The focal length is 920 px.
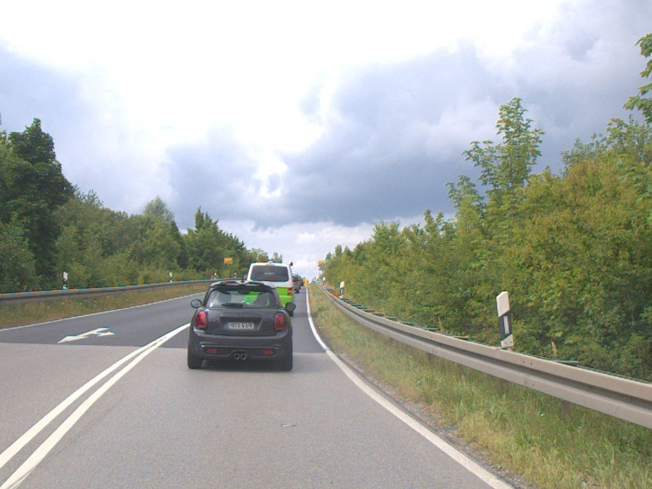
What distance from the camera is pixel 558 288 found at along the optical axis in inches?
492

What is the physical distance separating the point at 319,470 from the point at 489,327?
364 inches

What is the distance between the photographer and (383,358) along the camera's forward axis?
15967 mm

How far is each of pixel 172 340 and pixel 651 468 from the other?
49.0ft

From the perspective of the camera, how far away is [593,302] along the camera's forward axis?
1230 cm

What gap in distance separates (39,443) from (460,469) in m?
3.81

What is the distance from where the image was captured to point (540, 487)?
6730mm

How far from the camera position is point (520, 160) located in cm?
1987

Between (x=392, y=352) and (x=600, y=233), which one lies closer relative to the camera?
(x=600, y=233)

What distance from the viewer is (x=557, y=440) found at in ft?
25.8

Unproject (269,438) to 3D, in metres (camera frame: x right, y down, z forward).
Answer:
(-0.55, 1.78, 8.80)

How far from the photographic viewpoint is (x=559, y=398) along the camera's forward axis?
29.3ft

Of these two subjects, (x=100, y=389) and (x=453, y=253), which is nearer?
(x=100, y=389)

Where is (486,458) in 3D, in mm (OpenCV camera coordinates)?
(1372, 1747, 7946)

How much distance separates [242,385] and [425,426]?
4153mm

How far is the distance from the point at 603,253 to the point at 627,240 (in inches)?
28.2

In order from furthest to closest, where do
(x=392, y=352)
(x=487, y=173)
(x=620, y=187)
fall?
(x=487, y=173) → (x=392, y=352) → (x=620, y=187)

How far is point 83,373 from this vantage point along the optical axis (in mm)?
13928

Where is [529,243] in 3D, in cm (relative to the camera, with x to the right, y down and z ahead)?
(310, -1, 1431)

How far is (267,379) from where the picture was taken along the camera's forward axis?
1378 cm

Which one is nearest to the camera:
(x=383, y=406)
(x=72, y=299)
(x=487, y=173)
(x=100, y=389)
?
(x=383, y=406)

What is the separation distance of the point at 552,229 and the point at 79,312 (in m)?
19.9
